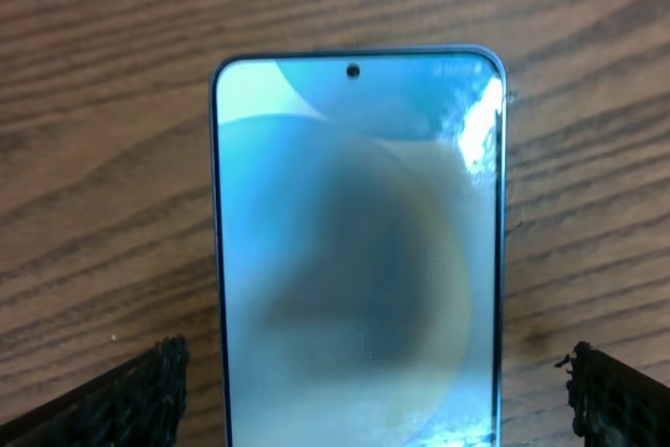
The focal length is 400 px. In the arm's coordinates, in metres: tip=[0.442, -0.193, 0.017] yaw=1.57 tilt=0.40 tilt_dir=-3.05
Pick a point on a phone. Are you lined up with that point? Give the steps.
Phone: at (359, 134)
Going straight down, the gripper lands at: (381, 348)
Gap right in the image ≈ -0.006 m
Gap up in the image ≈ 0.056 m
Image right, in the arm's axes = (cos(yaw), sin(yaw)) = (cos(1.57), sin(1.57)) = (0.001, 1.000)
Image up, in the arm's axes = (-sin(yaw), cos(yaw)) = (-1.000, 0.001)
Move = gap right × image right + gap up × image up = -0.006 × (0.001, 1.000) + 0.056 × (-1.000, 0.001) = (-0.056, -0.006) m
New position = tip + move = (0.442, -0.193) + (-0.056, -0.006) = (0.386, -0.199) m
Length of the move = √((-0.056)² + (-0.006)²) = 0.056 m
Lined up (within 0.02 m)? 0.056 ≥ 0.02, so no
